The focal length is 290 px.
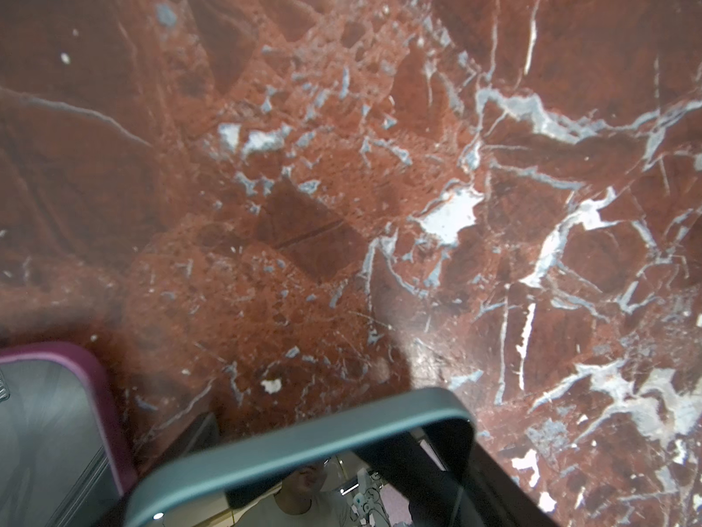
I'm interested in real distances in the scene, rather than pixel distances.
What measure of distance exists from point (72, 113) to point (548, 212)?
0.14 metres

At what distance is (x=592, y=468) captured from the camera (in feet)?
0.44

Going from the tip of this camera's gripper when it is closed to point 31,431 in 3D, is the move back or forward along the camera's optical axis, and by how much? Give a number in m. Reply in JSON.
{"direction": "back", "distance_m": 0.020}

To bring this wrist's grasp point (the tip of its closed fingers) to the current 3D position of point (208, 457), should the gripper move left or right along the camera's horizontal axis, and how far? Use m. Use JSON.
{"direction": "left", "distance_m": 0.019}

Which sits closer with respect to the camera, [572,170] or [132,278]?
[132,278]

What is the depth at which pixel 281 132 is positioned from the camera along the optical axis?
8.3 centimetres

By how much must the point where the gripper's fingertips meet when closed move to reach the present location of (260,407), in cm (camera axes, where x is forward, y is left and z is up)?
(0.2, 2.1, 0.6)

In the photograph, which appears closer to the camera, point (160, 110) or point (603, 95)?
point (160, 110)

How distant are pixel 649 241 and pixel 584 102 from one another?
2.18 inches

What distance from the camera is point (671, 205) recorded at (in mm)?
117

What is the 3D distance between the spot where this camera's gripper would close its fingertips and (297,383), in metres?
0.02

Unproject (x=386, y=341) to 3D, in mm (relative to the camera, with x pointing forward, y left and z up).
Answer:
(102, -11, -25)

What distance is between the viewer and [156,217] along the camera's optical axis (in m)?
0.08

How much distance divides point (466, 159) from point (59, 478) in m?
0.15

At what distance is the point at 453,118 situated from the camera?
0.09m

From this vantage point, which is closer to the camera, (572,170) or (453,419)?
(453,419)

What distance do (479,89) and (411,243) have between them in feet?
0.16

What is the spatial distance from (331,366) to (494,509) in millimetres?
53

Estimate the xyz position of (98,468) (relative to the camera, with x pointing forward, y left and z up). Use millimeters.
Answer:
(80, 73, -56)

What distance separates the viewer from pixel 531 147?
10.1 centimetres

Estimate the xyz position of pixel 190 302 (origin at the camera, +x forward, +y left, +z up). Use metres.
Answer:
(0.085, 0.049, -0.011)

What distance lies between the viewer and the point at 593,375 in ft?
0.41

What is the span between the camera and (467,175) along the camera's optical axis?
97 mm

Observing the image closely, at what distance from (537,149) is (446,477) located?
0.10 meters

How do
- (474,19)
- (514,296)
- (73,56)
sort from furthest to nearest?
1. (514,296)
2. (474,19)
3. (73,56)

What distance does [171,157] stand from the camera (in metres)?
0.08

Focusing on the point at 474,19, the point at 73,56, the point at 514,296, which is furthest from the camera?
the point at 514,296
